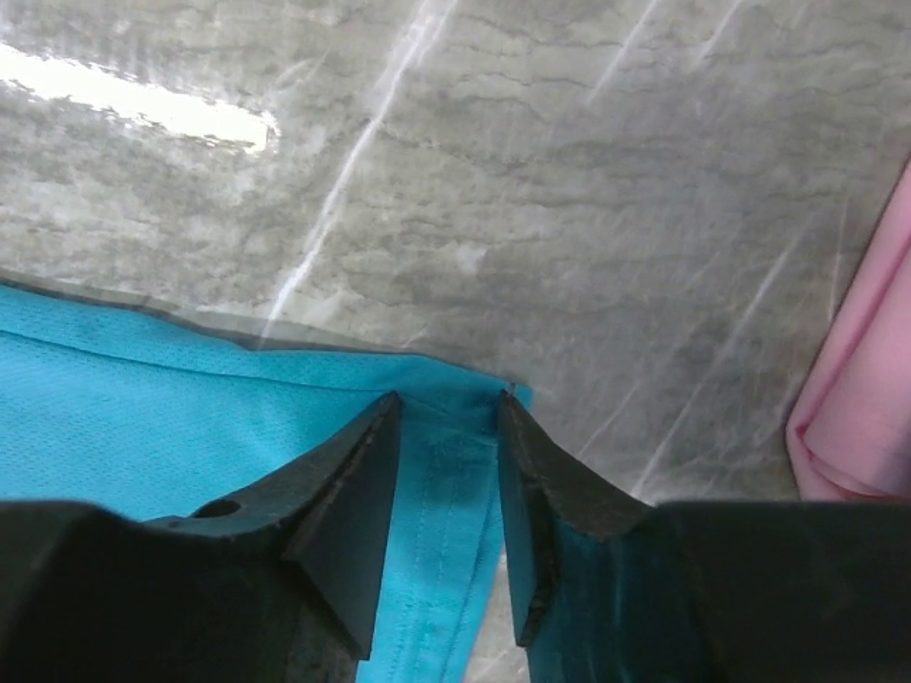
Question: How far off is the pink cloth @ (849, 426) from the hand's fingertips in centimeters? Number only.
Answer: 10.7

